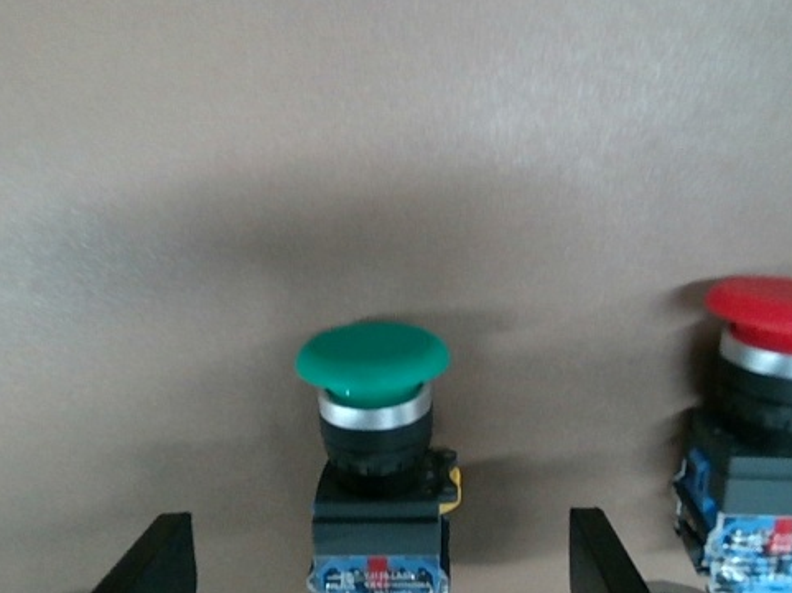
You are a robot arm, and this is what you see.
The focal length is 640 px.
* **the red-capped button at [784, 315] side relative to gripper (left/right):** Right
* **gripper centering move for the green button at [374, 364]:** Left: 0 centimetres / up: 4 centimetres
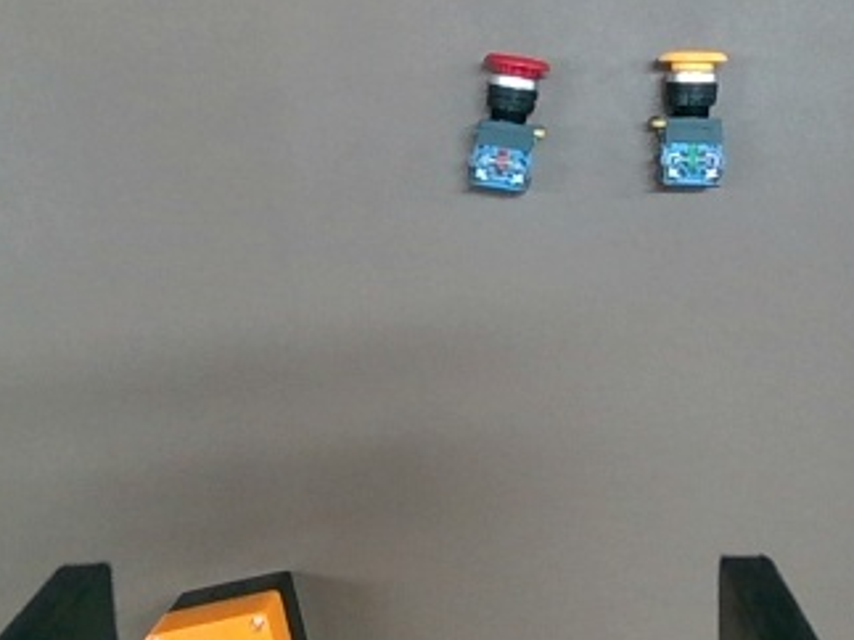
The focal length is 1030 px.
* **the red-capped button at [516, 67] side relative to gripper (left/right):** Right
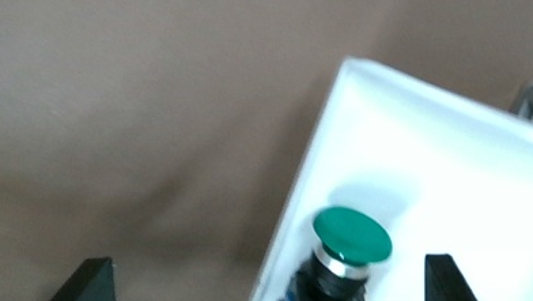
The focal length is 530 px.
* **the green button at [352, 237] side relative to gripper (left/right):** Right
